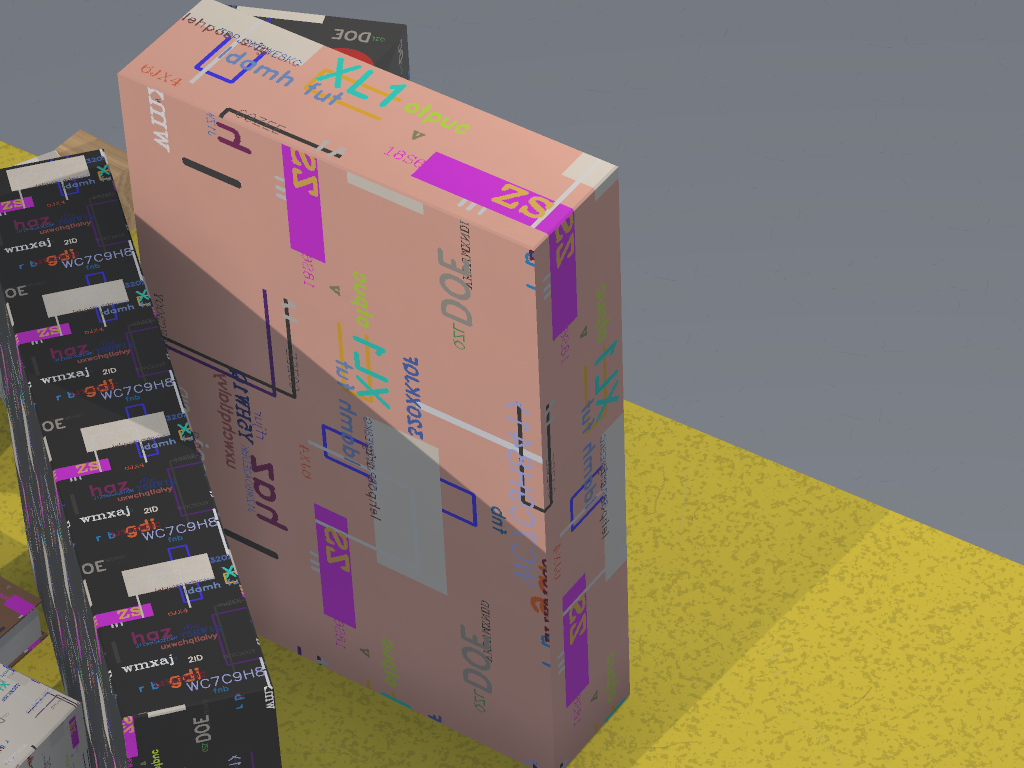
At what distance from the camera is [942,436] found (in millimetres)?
3073

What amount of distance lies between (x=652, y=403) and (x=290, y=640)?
1308 mm

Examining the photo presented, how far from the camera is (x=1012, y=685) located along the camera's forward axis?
5.888 ft

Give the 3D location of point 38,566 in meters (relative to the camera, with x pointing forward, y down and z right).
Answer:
(1.810, 0.076, -0.197)

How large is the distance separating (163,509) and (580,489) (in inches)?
7.31

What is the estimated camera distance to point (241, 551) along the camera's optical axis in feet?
5.90

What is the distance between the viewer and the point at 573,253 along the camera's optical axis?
62.89 inches

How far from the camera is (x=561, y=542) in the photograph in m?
1.68

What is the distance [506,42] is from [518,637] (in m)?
1.73

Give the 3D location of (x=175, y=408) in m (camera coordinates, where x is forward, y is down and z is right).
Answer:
(1.612, 0.009, -0.124)

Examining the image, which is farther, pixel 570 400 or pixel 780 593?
pixel 780 593

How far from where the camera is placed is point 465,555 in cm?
170.7

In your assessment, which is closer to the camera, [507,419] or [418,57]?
[507,419]

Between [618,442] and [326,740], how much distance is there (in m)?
0.19

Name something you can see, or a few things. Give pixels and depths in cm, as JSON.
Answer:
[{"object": "box", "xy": [394, 373], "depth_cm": 166.3}]

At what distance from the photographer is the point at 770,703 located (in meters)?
1.79

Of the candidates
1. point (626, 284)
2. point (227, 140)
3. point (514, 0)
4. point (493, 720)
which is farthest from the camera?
point (514, 0)

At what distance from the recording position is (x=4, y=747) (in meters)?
1.68
